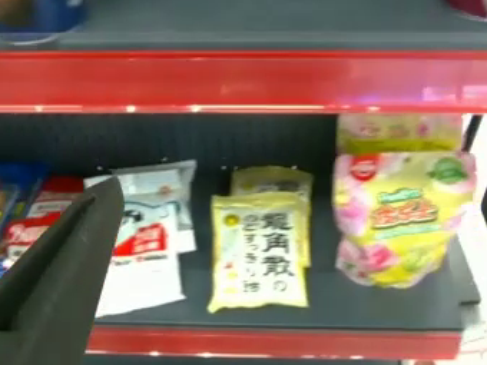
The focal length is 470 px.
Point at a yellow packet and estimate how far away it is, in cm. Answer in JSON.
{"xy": [259, 245], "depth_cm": 67.5}
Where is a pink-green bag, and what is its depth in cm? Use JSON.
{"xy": [396, 211], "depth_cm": 57.4}
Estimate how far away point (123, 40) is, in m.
0.304
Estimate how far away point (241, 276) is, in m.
0.647
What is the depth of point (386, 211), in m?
0.574
